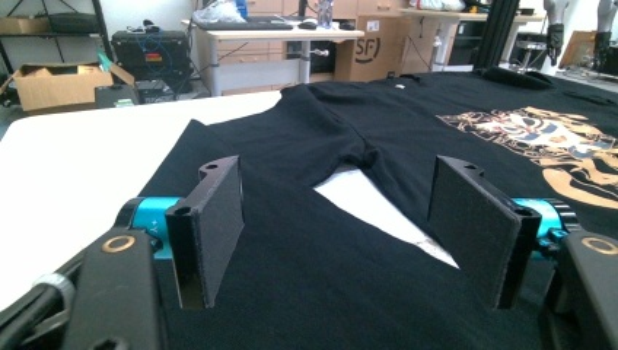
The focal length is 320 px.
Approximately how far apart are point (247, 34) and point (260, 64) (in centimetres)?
38.1

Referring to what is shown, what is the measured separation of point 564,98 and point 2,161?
71.9 centimetres

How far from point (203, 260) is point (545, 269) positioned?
7.78 inches

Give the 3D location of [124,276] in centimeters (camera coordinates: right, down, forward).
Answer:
(-3.3, 1.8, 5.7)

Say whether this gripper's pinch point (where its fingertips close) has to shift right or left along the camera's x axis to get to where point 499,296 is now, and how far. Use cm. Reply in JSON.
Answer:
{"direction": "right", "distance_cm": 3.6}

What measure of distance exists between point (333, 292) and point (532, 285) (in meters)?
0.110

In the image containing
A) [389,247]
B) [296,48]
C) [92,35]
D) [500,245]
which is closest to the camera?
[500,245]

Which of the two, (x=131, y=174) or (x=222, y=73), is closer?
(x=131, y=174)

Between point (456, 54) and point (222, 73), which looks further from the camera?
point (456, 54)

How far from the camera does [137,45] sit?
204.9 cm

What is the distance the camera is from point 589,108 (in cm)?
47.0

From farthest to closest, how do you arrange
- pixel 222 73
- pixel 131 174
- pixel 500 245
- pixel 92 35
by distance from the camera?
pixel 92 35
pixel 222 73
pixel 131 174
pixel 500 245

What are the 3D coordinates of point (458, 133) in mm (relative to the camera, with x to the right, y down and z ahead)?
(167, -47, 353)

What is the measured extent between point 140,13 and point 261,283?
2.901m

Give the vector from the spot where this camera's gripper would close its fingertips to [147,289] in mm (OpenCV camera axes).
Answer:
(-38, 18, -58)

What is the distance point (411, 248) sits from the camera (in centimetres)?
19.1

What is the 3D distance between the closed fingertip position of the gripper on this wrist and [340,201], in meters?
0.122

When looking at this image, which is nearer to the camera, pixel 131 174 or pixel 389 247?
pixel 389 247

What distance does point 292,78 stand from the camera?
204.8 cm

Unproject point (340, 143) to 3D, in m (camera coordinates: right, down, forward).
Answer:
(0.030, -0.030, 0.302)

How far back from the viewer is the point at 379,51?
242.7 centimetres

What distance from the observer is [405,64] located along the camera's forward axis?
8.388ft

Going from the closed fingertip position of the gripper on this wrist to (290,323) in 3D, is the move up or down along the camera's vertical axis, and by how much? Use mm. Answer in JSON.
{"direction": "down", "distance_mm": 66}

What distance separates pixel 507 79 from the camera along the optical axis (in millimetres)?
569

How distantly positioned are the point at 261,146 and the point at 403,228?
0.513 ft

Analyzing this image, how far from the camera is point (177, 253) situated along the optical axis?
0.236ft

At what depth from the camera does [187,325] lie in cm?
14.0
